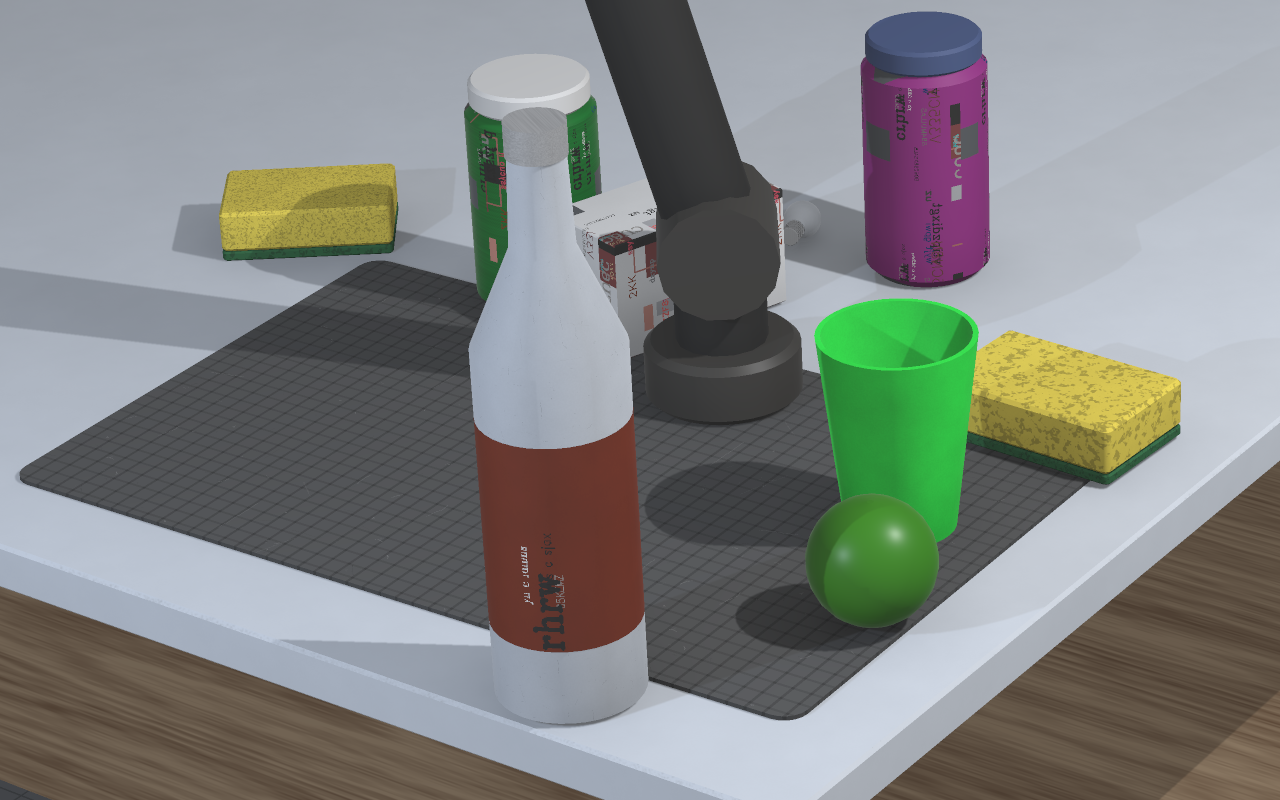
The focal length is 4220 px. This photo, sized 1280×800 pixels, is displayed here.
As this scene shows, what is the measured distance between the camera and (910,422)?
2.139 meters

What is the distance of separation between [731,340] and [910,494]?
190 millimetres

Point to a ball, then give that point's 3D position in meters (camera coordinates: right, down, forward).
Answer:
(872, 560), at (0.114, 0.079, 2.071)

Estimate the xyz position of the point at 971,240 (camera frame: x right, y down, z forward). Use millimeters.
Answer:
(193, -93, 2456)

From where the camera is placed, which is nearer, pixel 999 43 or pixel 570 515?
pixel 570 515

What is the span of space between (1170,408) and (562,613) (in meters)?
0.417

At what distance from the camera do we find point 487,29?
2.862 m

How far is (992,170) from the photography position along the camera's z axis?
2.611 meters

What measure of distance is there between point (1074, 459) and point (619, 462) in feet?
1.119

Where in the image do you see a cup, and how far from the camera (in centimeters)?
[900, 401], 213.2 centimeters

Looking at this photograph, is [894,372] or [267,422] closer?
[894,372]

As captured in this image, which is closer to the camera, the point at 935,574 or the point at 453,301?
the point at 935,574

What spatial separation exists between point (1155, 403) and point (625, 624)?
37.0 cm

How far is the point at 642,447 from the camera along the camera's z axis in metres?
2.298

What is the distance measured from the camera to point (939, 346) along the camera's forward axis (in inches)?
86.35

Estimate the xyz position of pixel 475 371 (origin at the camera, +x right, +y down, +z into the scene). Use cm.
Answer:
(-7.7, -1.3, 198.3)

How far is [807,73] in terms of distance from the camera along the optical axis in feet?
9.072

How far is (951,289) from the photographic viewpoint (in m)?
2.462

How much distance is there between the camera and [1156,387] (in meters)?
2.258
